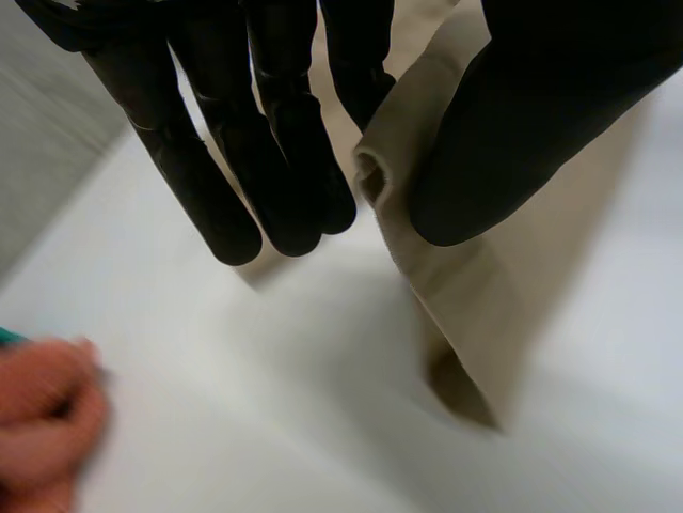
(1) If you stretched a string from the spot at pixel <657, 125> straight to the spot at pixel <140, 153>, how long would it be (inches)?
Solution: roughly 23.0 in
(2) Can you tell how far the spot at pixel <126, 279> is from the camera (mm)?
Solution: roughly 402 mm
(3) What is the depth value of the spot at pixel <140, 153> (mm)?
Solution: roughly 583 mm
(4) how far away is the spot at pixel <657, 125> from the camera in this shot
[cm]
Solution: roughly 21.3 cm
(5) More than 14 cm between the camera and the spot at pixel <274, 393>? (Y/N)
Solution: Y
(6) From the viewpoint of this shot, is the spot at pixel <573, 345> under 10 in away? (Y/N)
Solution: Y
